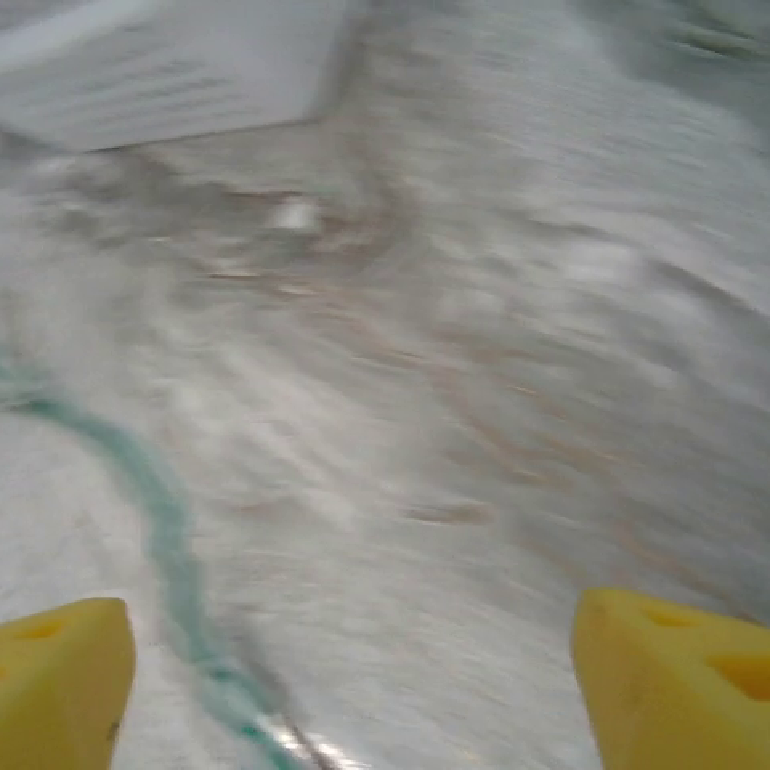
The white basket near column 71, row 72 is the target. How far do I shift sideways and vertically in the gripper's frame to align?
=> left: 10.9 cm; up: 7.9 cm
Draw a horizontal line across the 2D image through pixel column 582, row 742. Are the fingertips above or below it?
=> above
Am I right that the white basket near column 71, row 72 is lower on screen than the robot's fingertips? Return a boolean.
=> false
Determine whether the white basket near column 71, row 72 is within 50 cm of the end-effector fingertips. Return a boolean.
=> true
